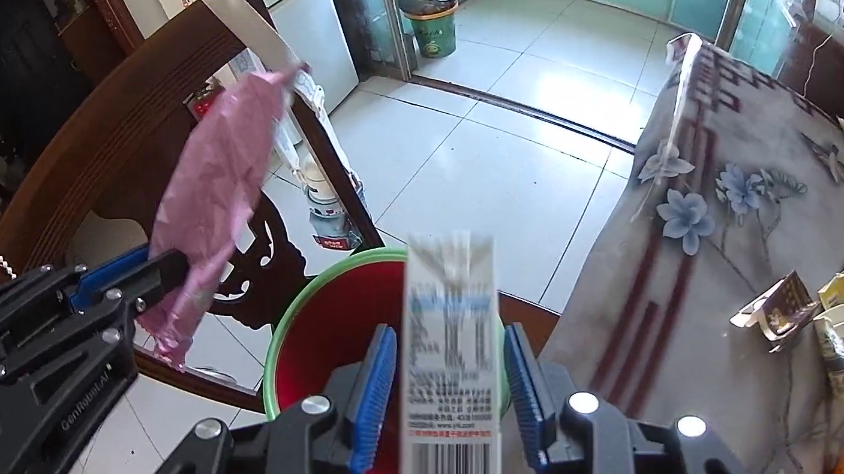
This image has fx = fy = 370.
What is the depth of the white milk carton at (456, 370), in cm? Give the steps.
Actual size ≈ 2.7 cm
Endpoints: (400, 370), (504, 370)
Apparent size = 504 - 400 = 104 px
Distance = focal length · actual size / apparent size = 370 · 2.7 / 104 = 9.6 cm
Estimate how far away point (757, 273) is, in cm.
23.8
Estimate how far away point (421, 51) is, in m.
1.703
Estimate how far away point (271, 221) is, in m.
0.429
